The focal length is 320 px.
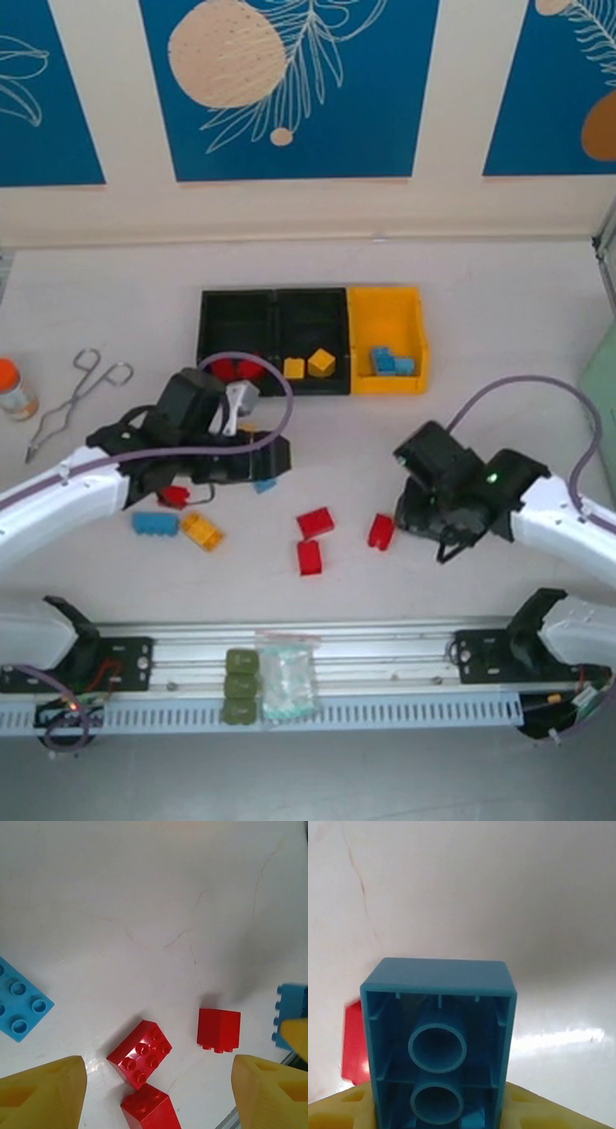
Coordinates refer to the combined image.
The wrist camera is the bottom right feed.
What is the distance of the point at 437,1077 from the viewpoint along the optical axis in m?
0.07

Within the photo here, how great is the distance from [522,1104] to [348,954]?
0.401 feet

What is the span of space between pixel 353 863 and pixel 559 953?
107 millimetres

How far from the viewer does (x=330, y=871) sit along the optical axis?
0.15m

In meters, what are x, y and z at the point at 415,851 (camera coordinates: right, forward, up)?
(-0.022, 0.146, 0.057)

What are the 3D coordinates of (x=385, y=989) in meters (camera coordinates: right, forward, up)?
(-0.016, 0.066, -0.003)

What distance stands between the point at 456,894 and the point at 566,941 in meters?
0.05

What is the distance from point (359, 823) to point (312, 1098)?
16.4 cm

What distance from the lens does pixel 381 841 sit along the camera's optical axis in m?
0.15

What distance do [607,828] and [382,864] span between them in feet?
0.32

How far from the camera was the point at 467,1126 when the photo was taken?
7.1 centimetres

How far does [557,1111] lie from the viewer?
0.243 ft

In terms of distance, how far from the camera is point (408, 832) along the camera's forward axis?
0.475ft

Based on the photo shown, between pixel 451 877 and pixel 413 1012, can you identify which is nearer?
pixel 413 1012

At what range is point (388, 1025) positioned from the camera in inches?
3.03

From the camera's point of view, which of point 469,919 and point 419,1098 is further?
point 469,919

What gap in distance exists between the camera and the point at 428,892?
149 millimetres

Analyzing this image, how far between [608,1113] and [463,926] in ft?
0.38

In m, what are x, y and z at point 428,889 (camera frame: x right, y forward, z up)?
(-0.016, 0.148, 0.040)

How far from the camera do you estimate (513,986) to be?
2.74 inches
